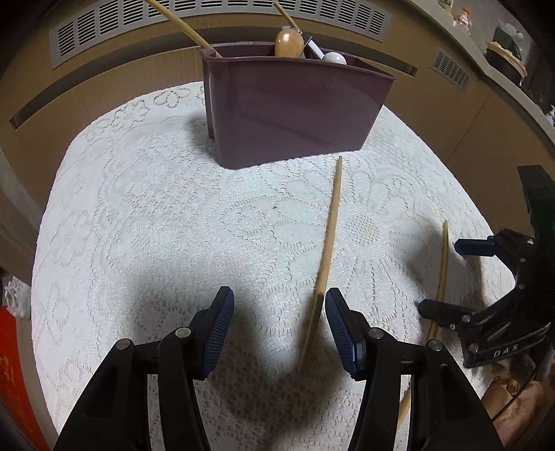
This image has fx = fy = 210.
| point (307,264) observed depth | 15.0 centimetres |
| front-most of point (432,192), point (360,245) | point (360,245) |
| d(point (422,343), point (360,245)) | 10.0 centimetres |
| farther item, point (212,396) vs point (237,286) | point (237,286) |
